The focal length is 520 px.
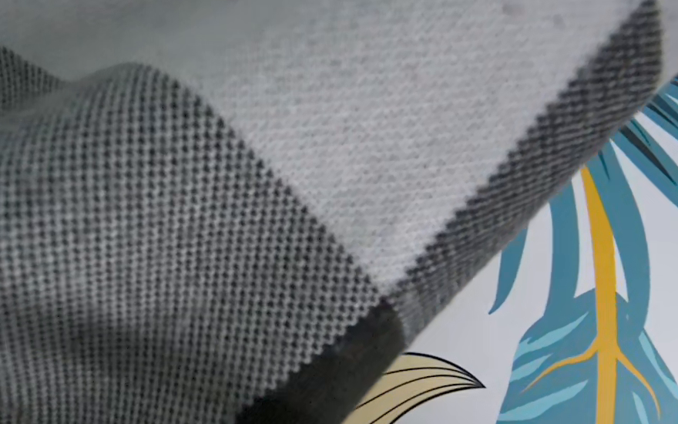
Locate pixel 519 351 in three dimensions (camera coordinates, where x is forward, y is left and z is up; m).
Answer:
(0.442, -0.130, -0.102)

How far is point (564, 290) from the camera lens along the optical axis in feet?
1.46

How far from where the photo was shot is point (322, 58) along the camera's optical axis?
7.9cm

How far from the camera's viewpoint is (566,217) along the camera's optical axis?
44.9cm

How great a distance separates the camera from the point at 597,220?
45.0cm

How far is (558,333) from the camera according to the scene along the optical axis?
444 millimetres

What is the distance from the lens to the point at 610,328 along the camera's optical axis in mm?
445

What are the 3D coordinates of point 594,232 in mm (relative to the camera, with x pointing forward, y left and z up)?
(449, -179, -17)

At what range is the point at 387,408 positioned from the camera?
1.428 ft

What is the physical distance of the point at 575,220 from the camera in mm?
449

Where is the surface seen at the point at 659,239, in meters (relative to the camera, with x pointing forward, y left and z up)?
(0.451, -0.220, -0.021)

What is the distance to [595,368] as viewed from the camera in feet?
1.45
